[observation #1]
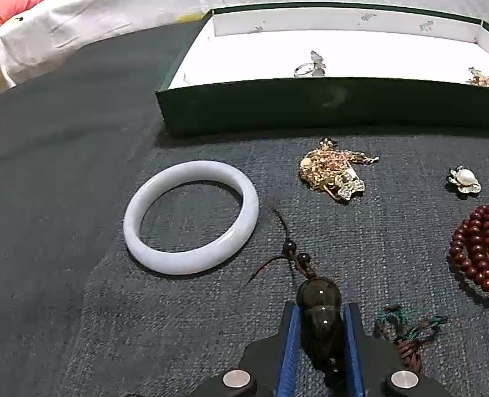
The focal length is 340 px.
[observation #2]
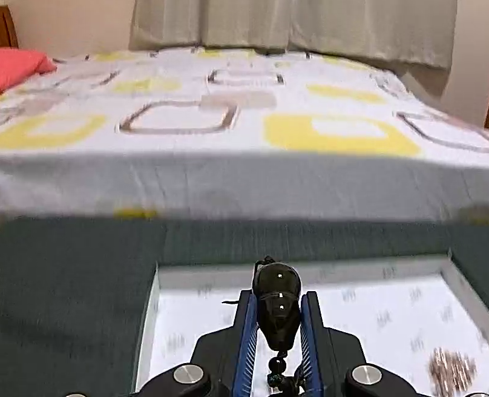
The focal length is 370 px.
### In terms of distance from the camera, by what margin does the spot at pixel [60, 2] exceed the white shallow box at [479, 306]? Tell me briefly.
Approximately 1375 mm.

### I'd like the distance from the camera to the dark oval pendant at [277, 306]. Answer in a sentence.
It's 116 mm away.

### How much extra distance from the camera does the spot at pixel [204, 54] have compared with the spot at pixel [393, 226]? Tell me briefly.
by 1072 mm

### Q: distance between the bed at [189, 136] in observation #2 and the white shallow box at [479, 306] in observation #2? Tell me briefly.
Somewhere around 490 mm.

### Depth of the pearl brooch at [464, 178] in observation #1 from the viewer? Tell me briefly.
Close to 158 mm.

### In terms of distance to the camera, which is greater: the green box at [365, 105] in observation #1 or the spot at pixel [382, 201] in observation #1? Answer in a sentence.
The green box at [365, 105] in observation #1, it's more distant.

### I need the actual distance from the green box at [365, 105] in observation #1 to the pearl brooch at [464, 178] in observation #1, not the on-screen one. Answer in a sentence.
I'd say 75 mm.

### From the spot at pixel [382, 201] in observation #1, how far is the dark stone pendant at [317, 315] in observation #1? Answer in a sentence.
It's about 78 mm.

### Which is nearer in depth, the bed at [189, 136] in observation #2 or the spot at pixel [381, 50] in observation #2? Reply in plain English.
The bed at [189, 136] in observation #2, by the look of it.

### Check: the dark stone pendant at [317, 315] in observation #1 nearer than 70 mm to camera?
nope

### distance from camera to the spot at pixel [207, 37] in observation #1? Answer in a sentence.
That's 329 mm.

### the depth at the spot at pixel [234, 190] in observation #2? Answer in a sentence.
The spot at pixel [234, 190] in observation #2 sits about 543 mm away.

